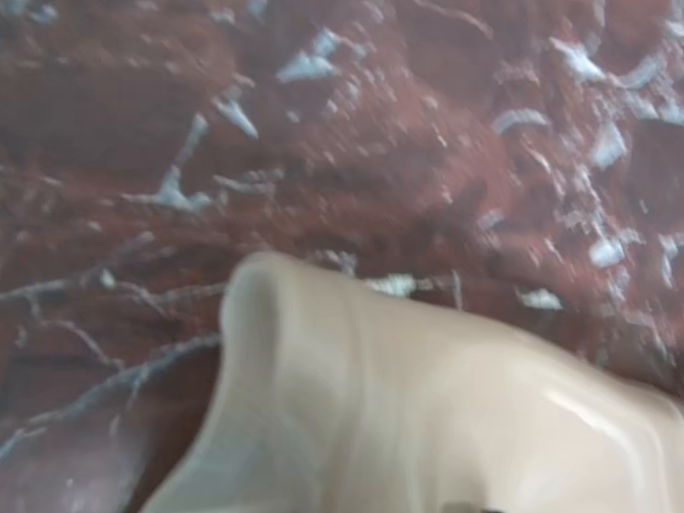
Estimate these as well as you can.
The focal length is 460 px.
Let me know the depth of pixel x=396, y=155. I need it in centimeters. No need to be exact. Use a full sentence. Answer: The distance from the camera to pixel x=396, y=155 is 12 cm.
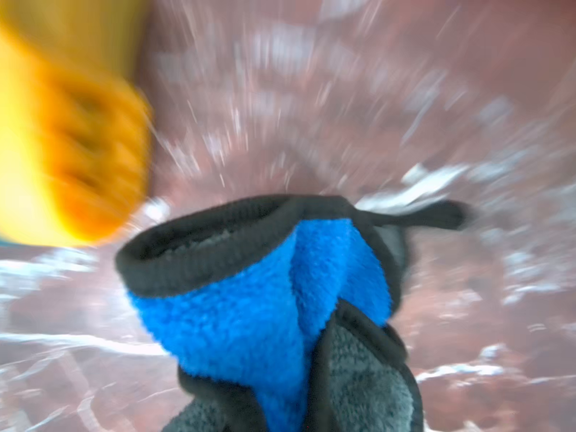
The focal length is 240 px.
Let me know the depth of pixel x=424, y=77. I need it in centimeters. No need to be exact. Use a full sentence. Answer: The distance from the camera to pixel x=424, y=77 is 14 cm.
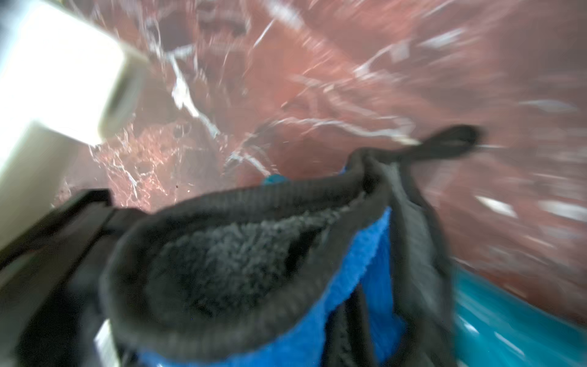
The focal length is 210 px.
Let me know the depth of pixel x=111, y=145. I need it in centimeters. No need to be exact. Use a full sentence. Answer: The distance from the camera to pixel x=111, y=145 is 24 cm.
